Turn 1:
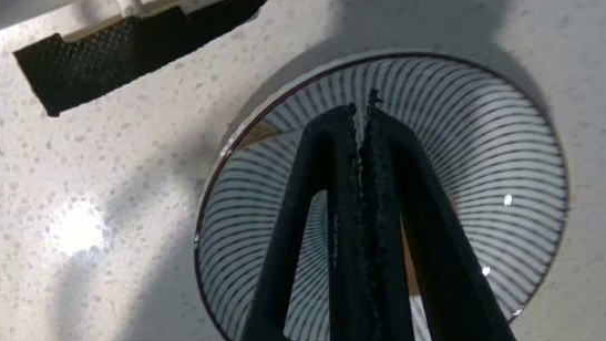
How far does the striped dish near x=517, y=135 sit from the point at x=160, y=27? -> 219 mm
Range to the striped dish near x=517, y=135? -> 331 mm
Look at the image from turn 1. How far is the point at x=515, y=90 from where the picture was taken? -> 312 mm
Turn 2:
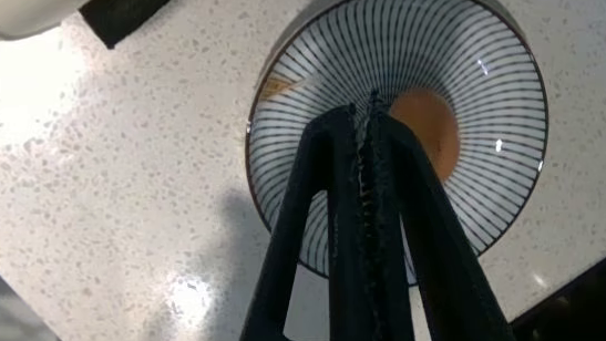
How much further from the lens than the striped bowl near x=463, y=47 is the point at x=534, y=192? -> 65 mm
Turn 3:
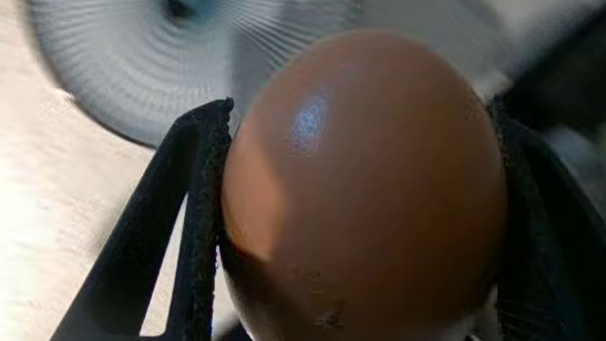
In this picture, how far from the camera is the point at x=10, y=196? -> 391 mm
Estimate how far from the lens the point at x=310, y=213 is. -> 91 mm
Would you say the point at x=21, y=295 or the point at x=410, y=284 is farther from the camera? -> the point at x=21, y=295
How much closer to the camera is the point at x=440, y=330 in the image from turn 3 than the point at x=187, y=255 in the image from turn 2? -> 336 mm
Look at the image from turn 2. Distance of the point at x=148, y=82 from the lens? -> 393 mm
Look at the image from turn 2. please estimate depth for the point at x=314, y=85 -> 401 mm
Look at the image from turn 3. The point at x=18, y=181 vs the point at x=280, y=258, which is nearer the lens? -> the point at x=280, y=258
